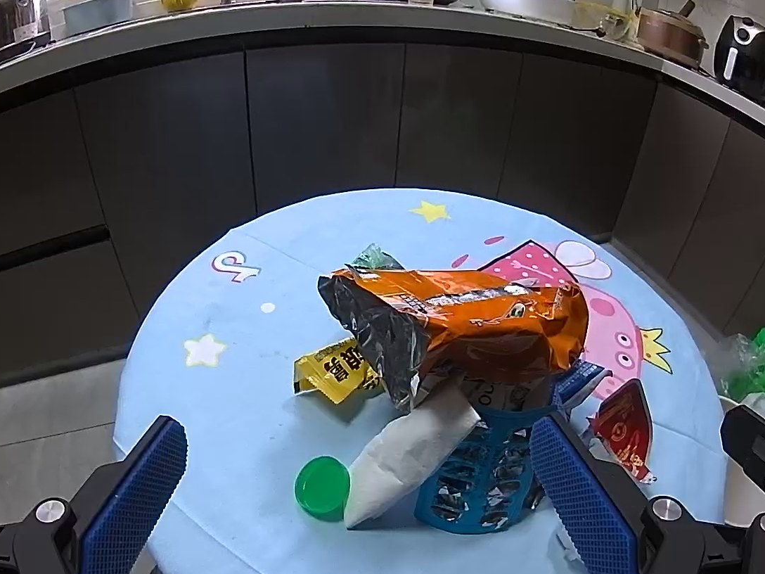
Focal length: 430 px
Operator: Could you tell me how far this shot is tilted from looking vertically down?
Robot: 51 degrees
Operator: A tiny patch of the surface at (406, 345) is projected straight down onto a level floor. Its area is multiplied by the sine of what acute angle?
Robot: 3 degrees
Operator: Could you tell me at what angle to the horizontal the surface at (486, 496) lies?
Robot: 71 degrees
